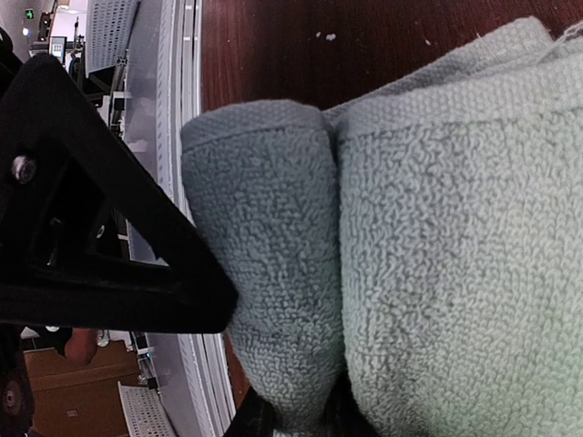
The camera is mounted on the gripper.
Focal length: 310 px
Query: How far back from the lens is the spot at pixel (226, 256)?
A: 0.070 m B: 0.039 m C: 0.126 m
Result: A
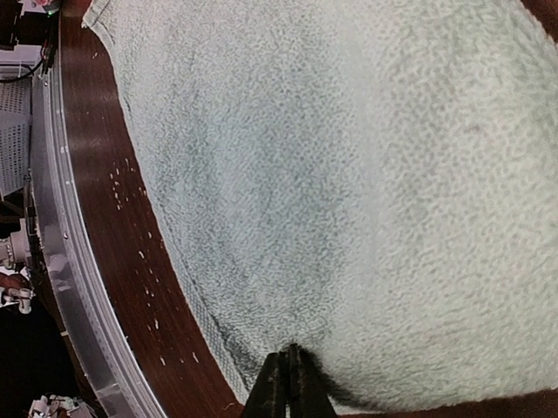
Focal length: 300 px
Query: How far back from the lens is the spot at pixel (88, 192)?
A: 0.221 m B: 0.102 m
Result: A
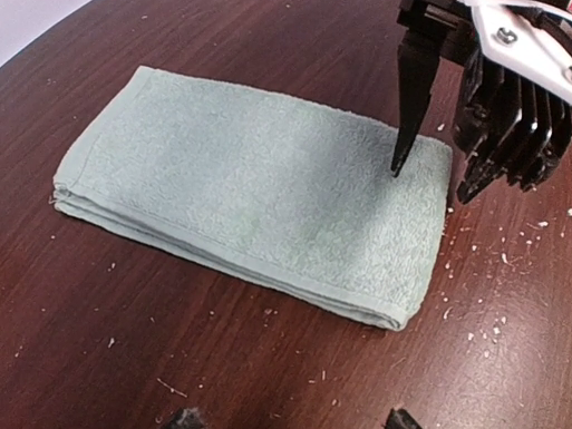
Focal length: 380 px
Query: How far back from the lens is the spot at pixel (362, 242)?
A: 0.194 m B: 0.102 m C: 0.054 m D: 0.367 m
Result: A
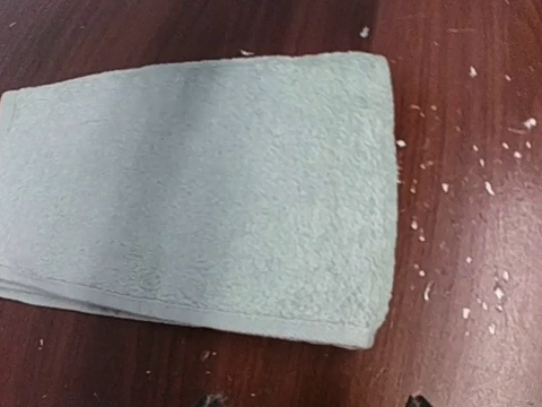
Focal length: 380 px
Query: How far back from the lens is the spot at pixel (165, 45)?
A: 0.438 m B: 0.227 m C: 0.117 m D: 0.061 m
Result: B
